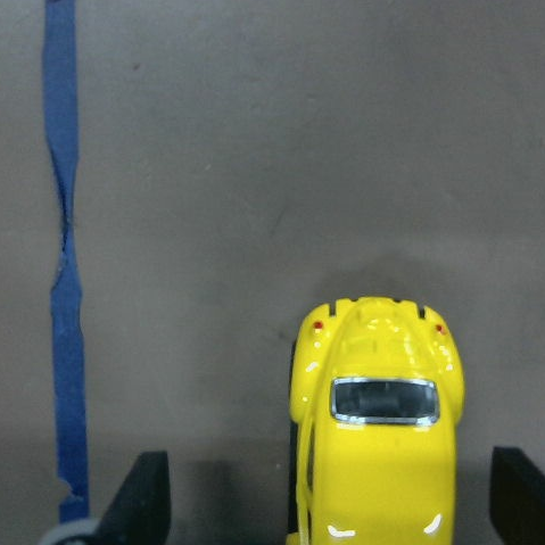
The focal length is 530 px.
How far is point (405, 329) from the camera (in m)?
0.138
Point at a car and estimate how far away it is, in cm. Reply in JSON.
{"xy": [378, 388], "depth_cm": 12.7}
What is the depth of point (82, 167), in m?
0.156
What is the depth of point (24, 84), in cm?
15.3
